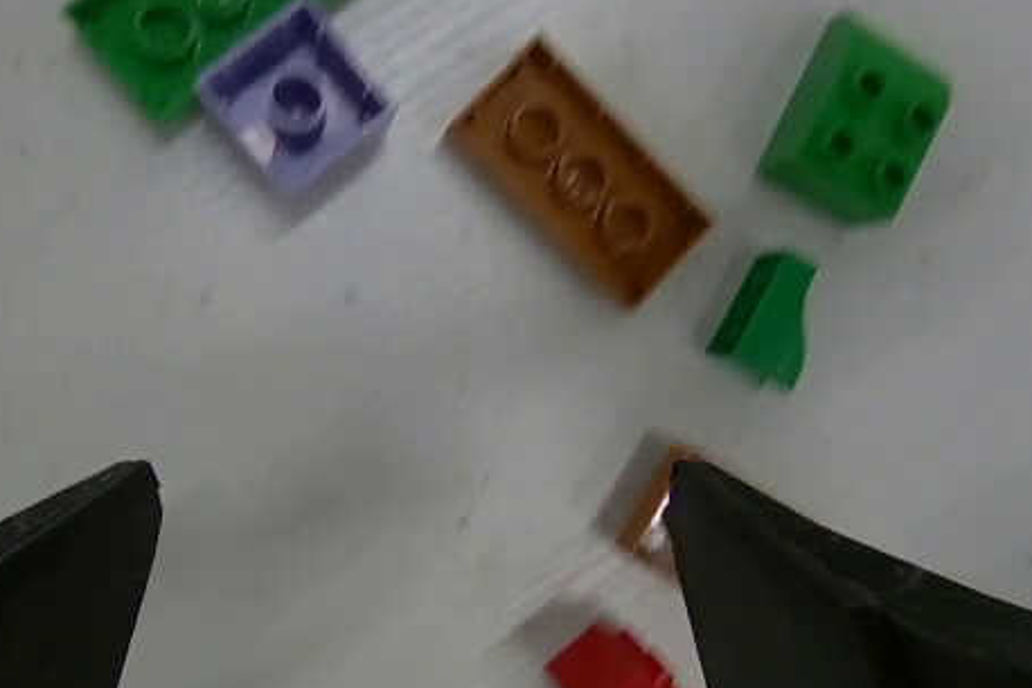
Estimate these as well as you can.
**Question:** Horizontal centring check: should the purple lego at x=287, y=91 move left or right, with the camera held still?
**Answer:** right

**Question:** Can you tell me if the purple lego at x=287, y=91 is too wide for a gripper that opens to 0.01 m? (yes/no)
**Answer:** Yes.

